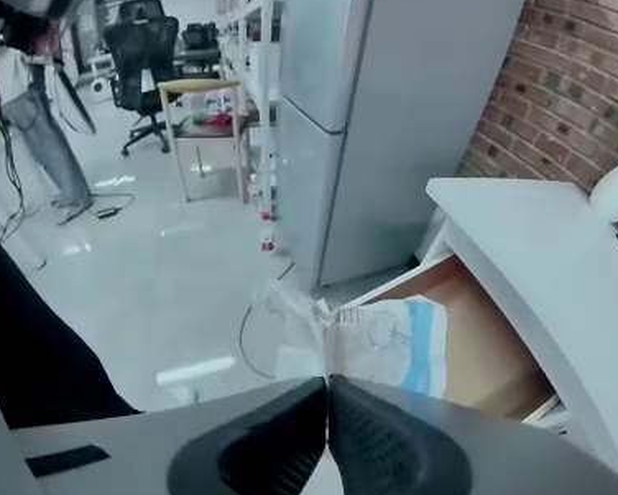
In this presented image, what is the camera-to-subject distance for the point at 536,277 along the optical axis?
0.238m

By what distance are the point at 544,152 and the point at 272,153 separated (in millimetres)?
1145

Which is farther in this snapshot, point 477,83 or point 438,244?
point 477,83

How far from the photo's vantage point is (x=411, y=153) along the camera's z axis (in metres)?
0.741

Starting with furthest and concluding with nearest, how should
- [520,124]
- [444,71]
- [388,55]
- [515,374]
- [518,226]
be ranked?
[520,124] > [444,71] > [388,55] > [515,374] > [518,226]

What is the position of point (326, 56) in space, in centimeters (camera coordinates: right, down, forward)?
(3.7, -46.5, 52.2)

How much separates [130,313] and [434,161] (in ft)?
4.543

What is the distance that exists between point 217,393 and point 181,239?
83.5cm

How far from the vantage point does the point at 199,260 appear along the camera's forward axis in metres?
1.200

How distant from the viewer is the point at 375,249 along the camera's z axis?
1.069 metres

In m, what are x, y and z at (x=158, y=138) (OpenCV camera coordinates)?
(-1.470, -1.053, 2.142)

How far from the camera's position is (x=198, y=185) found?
5.392ft

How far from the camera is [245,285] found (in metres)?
1.125

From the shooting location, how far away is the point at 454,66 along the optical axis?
0.548 metres

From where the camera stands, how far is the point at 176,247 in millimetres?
1245

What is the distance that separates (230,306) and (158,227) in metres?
0.709

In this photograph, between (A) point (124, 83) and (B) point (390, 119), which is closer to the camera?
(B) point (390, 119)

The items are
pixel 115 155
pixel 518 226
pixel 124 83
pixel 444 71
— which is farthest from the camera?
pixel 115 155

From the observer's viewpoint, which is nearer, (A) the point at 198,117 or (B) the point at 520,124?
(B) the point at 520,124

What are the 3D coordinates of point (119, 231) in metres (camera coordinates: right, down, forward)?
(-1.125, -0.100, 1.293)

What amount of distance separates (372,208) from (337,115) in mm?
380

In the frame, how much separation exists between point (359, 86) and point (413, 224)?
0.680 metres

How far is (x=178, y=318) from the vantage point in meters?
0.980
